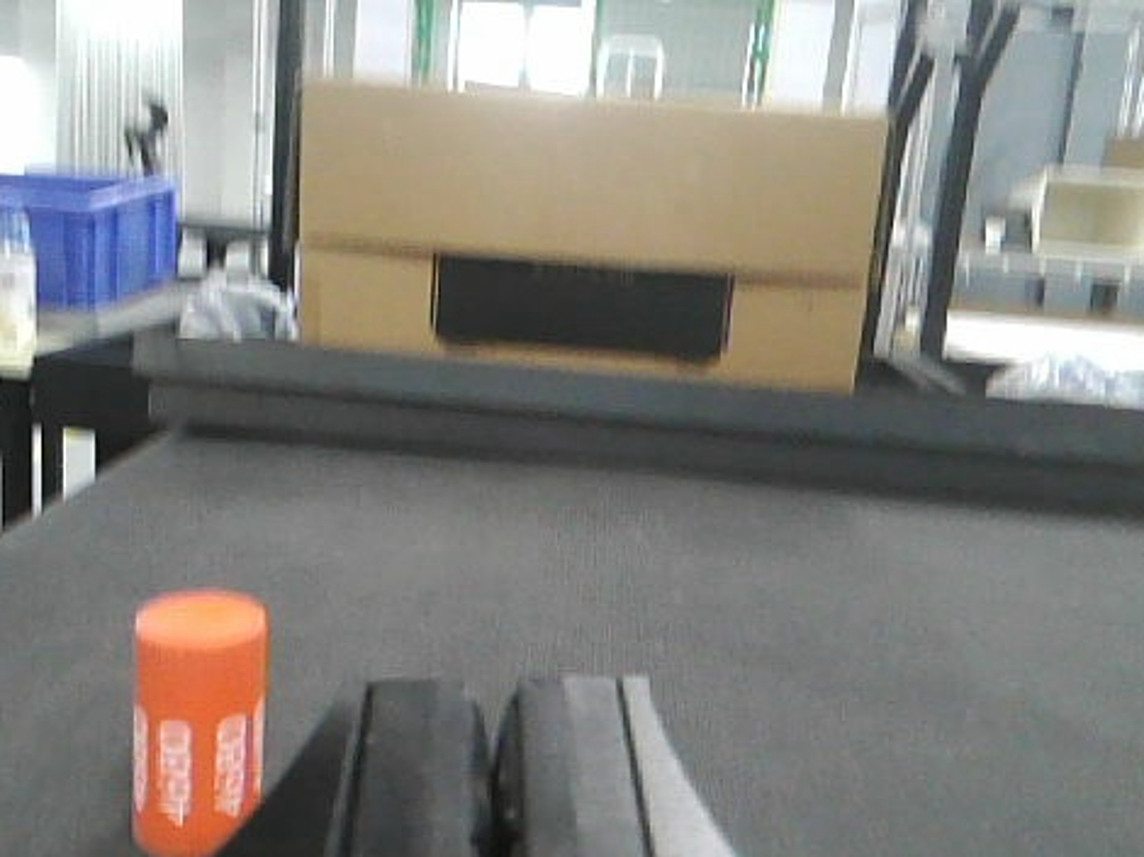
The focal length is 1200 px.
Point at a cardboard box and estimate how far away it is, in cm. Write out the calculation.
Position in the image: (636, 186)
Opposite edges: (585, 262), (595, 101)
Apparent span = sqrt((595 - 585)**2 + (262 - 101)**2) = 161 px
Actual span ~ 12.8 cm
Distance = focal length * actual span / apparent span = 1200 * 12.8 / 161 = 95.4 cm
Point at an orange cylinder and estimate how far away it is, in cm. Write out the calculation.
Position in the image: (198, 721)
Opposite edges: (135, 725), (264, 725)
Apparent span = 264 - 135 = 129 px
Actual span ~ 4.4 cm
Distance = focal length * actual span / apparent span = 1200 * 4.4 / 129 = 40.9 cm
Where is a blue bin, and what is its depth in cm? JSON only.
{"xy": [105, 230], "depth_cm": 163.8}
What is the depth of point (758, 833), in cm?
45.4
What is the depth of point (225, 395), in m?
0.982
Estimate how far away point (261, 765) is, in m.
0.436
